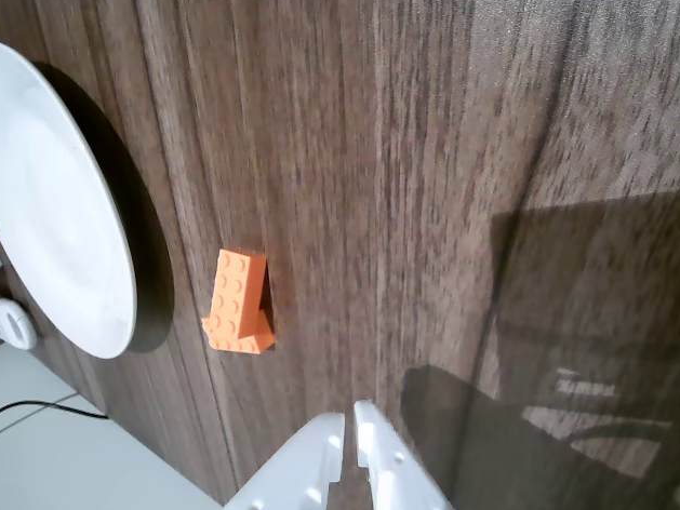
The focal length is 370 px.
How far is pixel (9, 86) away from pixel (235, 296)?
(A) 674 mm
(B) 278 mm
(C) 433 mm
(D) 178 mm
D
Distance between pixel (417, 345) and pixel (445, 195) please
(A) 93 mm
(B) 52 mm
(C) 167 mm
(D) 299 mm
B
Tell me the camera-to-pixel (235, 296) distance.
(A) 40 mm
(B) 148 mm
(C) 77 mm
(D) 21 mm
B
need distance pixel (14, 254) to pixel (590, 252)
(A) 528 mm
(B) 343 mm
B
